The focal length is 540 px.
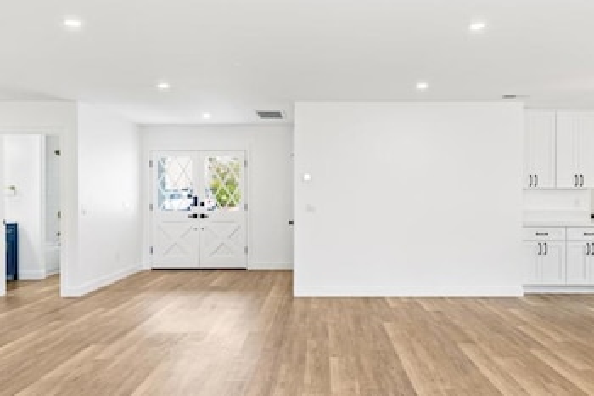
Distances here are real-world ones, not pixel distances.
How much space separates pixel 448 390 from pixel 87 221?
17.4ft

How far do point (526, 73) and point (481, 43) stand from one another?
139 cm

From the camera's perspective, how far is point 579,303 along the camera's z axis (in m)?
6.87

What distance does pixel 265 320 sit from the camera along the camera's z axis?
5.75 m

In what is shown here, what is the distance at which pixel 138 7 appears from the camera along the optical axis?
138 inches

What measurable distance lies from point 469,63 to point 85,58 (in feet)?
11.5

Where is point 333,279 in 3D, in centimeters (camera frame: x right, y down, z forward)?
(46, 107, 715)

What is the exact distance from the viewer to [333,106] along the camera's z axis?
7128mm

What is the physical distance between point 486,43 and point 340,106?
286 cm

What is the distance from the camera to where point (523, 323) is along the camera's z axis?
5.72 metres

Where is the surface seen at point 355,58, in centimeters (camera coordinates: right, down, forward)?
(51, -123, 485)

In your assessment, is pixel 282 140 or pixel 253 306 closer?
pixel 253 306

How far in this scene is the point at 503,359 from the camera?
4.45 metres

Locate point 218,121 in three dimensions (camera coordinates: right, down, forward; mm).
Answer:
(-1331, -1273, 9020)

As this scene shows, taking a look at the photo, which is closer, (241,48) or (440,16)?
(440,16)

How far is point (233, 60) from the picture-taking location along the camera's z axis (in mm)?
4884

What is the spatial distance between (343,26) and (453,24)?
0.79m

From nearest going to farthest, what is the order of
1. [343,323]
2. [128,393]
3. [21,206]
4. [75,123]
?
1. [128,393]
2. [343,323]
3. [75,123]
4. [21,206]

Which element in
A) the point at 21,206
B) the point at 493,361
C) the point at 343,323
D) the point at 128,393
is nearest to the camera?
the point at 128,393

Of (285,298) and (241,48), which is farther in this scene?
(285,298)

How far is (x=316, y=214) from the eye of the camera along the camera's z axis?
7141 mm

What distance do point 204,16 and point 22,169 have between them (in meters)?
6.05

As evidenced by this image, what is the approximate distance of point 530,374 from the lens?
4.08 m
